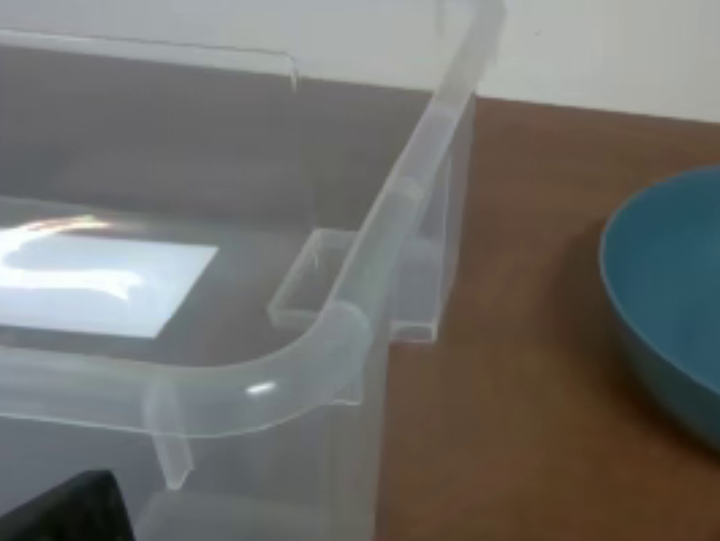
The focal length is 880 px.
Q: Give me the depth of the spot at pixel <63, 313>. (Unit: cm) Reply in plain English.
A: 42.4cm, roughly.
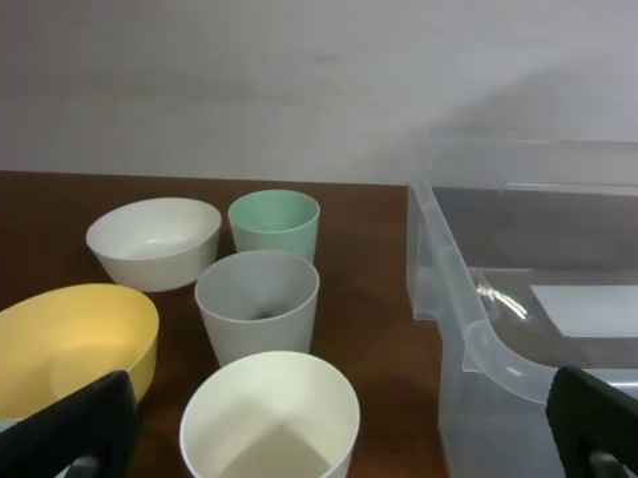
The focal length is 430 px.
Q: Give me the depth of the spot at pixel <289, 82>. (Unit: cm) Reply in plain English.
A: 57.5cm, roughly.
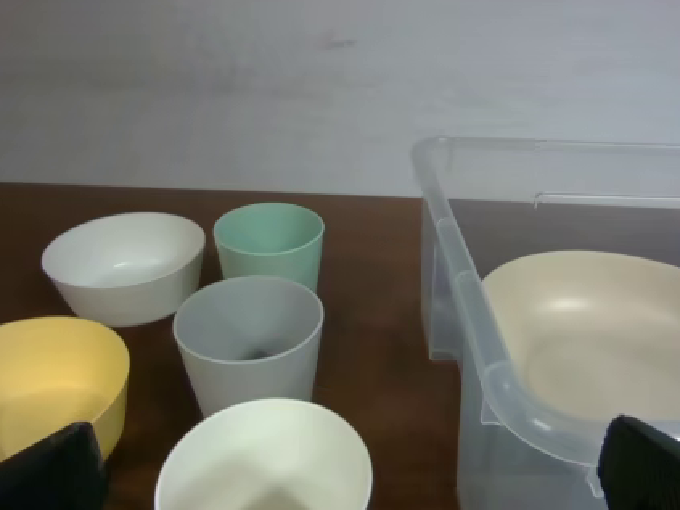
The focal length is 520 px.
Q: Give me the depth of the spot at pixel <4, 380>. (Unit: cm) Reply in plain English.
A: 32.5cm, roughly.
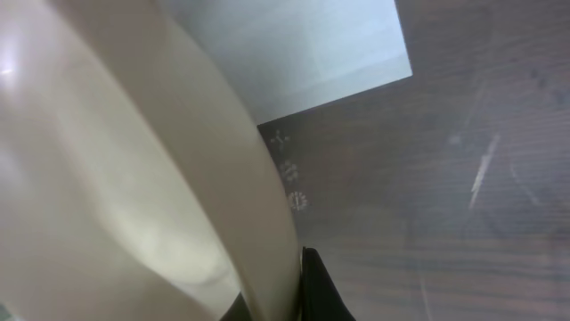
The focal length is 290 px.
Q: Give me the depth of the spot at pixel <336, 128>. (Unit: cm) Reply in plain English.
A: 12.7cm, roughly.
